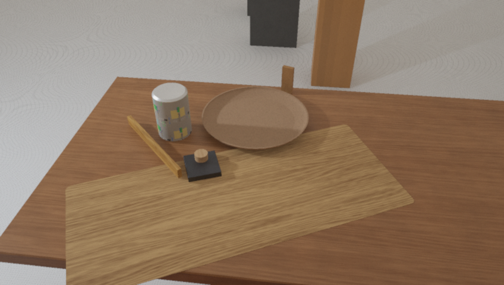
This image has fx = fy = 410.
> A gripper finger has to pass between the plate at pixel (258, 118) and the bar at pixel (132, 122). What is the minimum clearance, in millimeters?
107
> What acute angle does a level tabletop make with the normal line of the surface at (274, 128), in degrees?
90
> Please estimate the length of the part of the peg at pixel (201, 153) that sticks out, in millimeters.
14
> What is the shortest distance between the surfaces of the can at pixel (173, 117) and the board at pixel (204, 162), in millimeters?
63
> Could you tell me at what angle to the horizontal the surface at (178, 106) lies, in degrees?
90
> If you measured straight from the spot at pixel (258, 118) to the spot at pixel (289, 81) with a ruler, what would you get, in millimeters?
143
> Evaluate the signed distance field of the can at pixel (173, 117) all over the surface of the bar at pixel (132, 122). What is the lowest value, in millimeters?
24
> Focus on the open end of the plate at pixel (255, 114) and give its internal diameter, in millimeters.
240
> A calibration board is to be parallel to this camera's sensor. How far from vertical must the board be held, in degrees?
39
